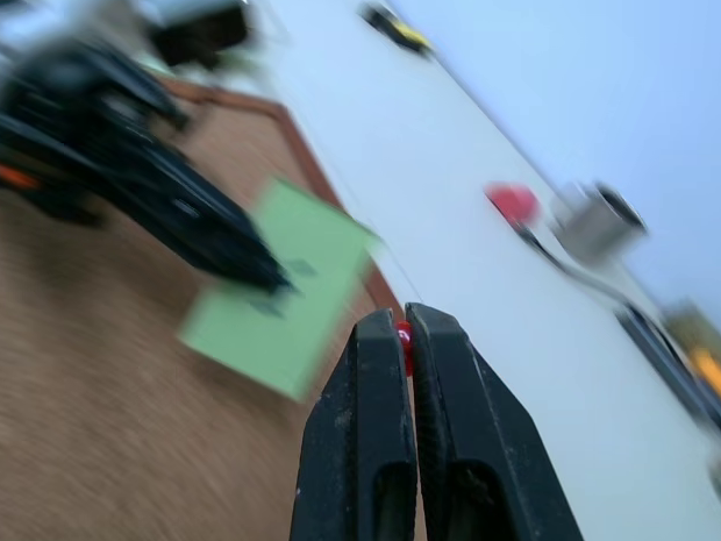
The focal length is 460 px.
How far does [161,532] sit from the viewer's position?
0.507 feet

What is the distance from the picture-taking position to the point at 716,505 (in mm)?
376

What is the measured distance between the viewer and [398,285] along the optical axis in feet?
1.117

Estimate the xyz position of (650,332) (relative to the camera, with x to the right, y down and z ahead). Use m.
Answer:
(0.324, 0.069, 0.510)

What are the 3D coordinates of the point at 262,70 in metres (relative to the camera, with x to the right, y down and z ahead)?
(-0.096, -0.195, 0.444)

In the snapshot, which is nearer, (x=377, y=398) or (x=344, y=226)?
(x=377, y=398)

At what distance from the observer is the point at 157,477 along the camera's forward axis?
16.4 centimetres

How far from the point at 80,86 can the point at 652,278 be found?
67.7cm

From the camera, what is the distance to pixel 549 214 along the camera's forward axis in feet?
2.024

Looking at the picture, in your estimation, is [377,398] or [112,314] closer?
[377,398]

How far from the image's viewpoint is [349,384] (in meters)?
0.073

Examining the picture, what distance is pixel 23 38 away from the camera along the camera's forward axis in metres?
0.143

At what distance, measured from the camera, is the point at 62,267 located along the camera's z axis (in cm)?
19.7

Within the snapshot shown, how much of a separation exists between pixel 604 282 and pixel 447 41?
506 mm

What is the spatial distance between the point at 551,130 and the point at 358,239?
61.1 centimetres

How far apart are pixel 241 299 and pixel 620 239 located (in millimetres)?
506

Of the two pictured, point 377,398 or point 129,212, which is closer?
point 377,398
